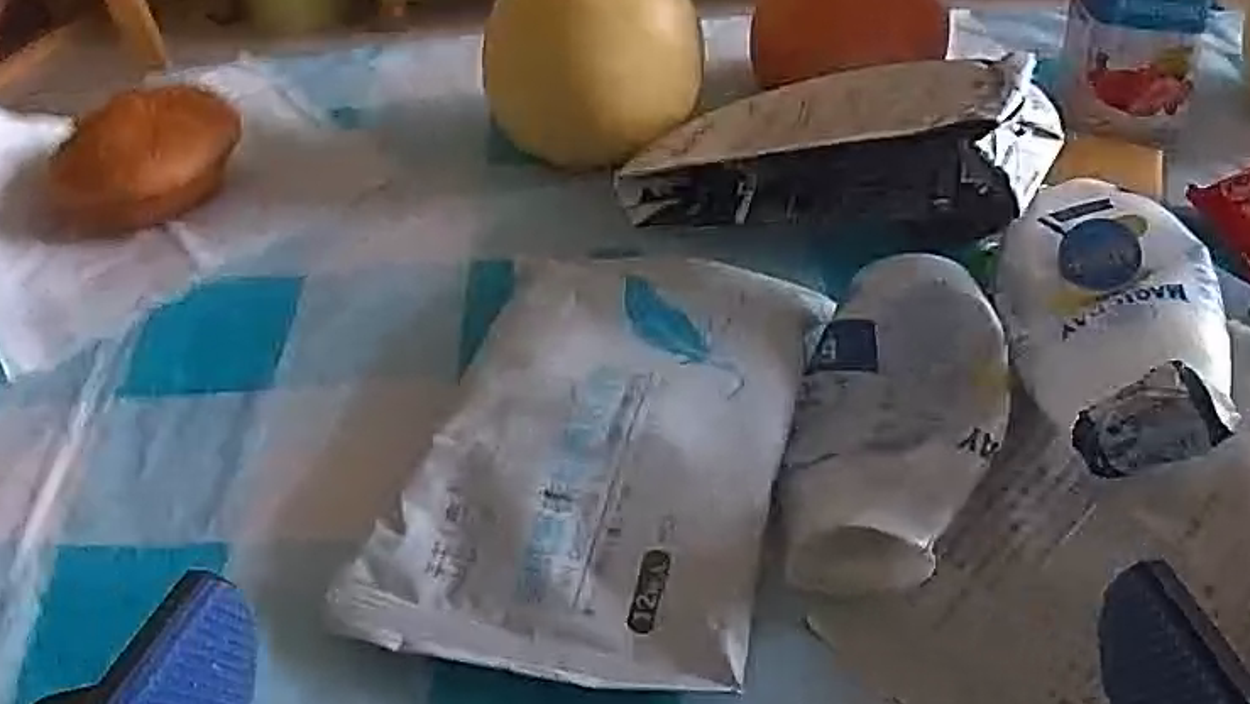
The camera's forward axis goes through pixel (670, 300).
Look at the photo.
Give me the signed offset of the flat white pouch from the camera along each of the axes x forward, y right, z down, in inches.
Answer:
(9.4, -1.0, 1.7)
Provide the 3D position vector of the brown muffin in the camera's frame, axes x forward, y right, z down, in inches.
Answer:
(13.2, -7.6, -1.5)
